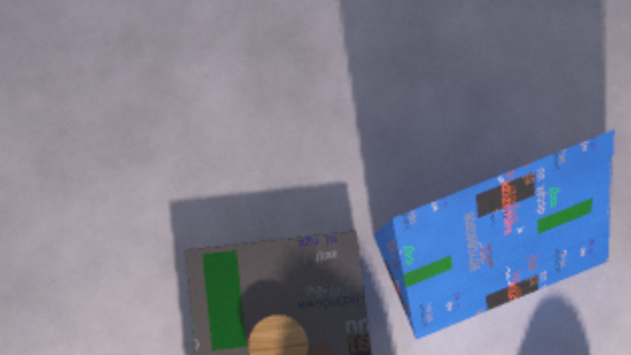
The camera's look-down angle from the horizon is 82°.
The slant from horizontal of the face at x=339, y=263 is 0°.
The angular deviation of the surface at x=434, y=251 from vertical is 32°.
